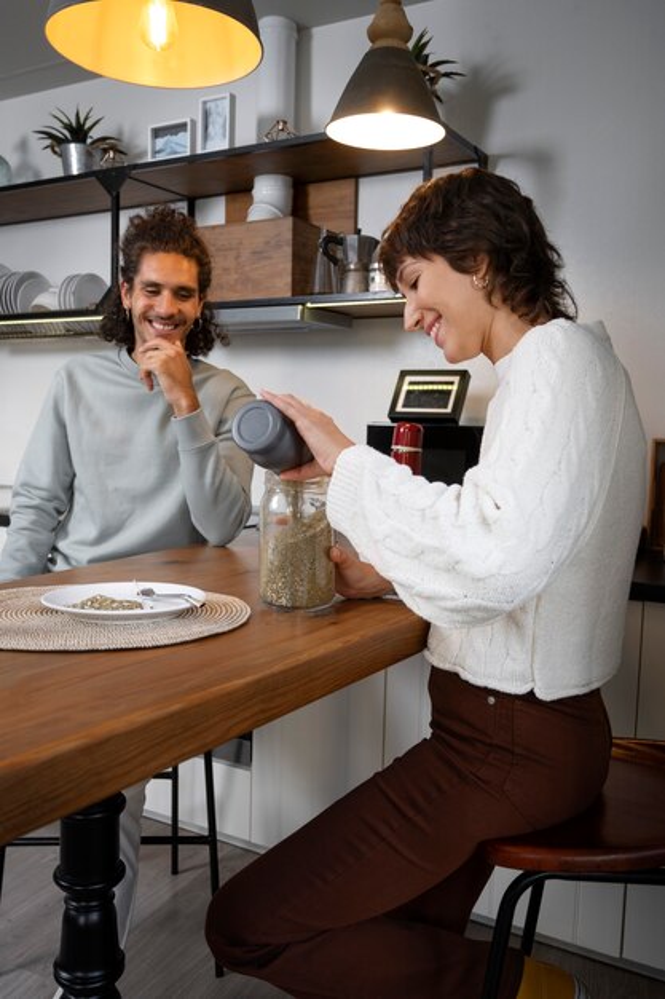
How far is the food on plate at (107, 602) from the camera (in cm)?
105.8
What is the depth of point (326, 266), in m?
2.83
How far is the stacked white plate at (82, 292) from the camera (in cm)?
334.4
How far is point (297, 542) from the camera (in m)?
1.15
